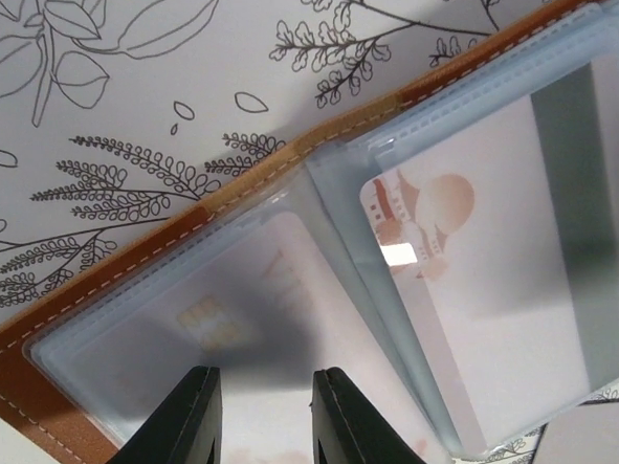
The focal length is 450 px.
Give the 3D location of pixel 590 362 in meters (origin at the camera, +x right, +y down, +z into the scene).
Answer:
(0.071, 0.033, 0.123)

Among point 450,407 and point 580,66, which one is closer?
point 580,66

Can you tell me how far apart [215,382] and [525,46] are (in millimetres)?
90

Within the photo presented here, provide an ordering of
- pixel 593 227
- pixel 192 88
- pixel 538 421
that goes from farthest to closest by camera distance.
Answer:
pixel 538 421
pixel 593 227
pixel 192 88

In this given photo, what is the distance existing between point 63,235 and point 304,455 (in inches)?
3.04

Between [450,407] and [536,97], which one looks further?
[450,407]

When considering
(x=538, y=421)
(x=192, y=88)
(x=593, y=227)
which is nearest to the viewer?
(x=192, y=88)

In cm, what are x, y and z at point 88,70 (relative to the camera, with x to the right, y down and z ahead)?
(-4.0, -2.9, 7.7)

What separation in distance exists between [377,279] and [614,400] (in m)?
0.113

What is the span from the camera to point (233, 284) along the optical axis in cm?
9.3

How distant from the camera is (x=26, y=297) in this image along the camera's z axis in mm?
86

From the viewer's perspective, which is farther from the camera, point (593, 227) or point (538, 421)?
point (538, 421)

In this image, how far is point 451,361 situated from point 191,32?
90 millimetres

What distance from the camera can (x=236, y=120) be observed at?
0.089m

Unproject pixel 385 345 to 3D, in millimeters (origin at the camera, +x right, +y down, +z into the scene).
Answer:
(17, 26, 107)

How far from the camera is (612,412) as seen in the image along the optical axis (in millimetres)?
158

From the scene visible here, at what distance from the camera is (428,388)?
4.40 inches

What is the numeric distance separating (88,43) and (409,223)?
6.8 cm

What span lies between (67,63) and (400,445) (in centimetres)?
8.2

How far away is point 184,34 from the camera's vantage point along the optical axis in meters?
0.080

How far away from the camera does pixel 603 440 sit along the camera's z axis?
0.162 m

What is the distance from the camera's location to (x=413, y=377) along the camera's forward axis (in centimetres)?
11.1

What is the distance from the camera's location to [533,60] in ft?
0.288
